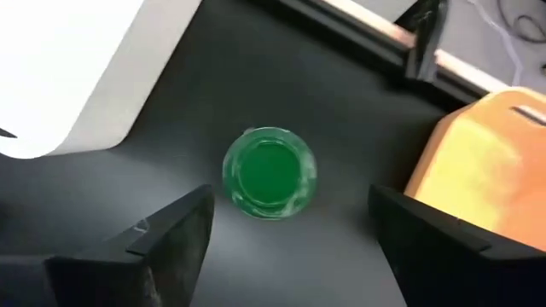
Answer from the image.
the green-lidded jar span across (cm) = 4.6
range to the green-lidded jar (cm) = 13.3
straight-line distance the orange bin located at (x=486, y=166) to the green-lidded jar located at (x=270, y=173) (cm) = 22.1
